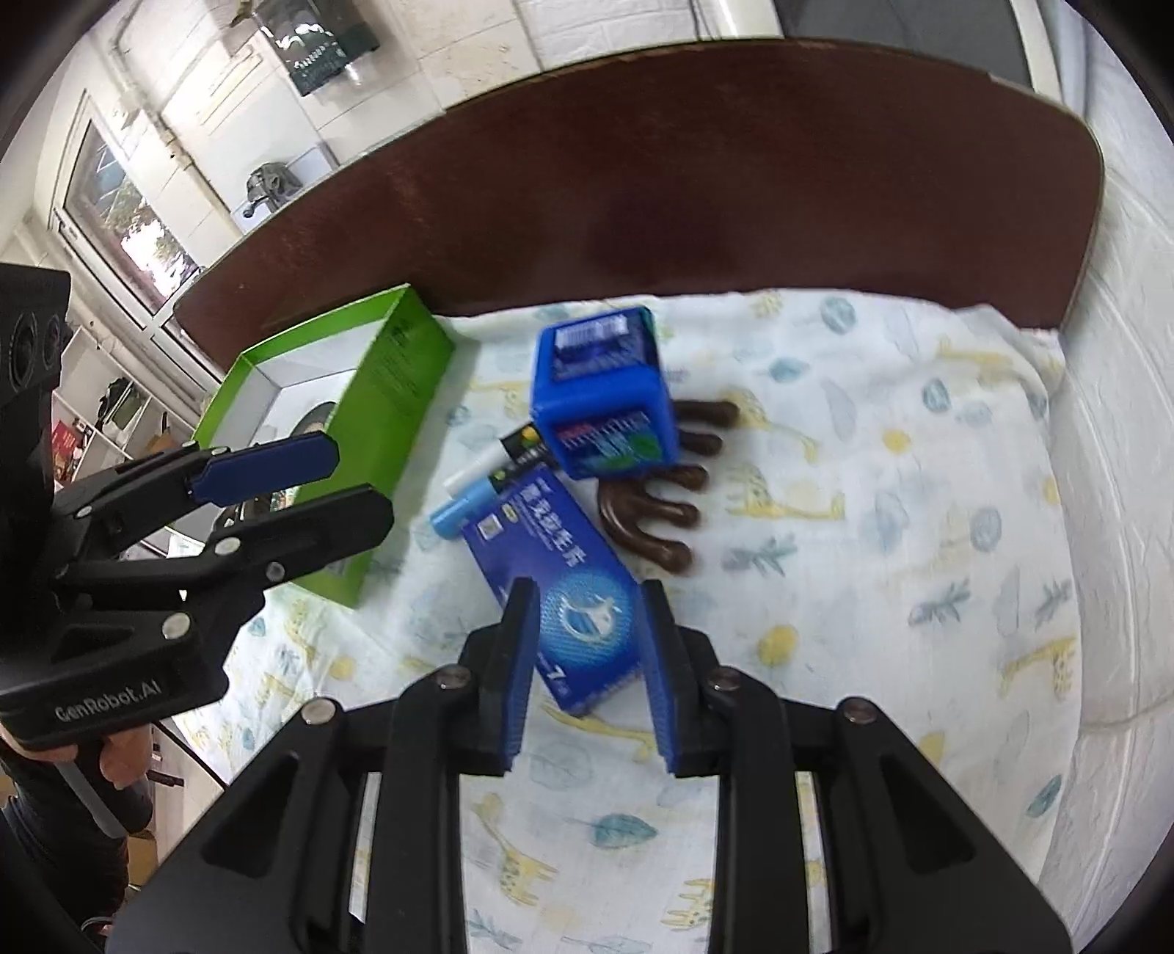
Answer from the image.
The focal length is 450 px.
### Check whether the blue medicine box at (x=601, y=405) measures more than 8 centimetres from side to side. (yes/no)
No.

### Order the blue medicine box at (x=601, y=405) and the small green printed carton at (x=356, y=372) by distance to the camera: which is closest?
The blue medicine box.

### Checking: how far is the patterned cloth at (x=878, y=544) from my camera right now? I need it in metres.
About 0.17 metres.

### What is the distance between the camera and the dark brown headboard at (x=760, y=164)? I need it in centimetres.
About 16 centimetres.

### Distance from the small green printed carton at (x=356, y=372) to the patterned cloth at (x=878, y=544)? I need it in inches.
About 11 inches.

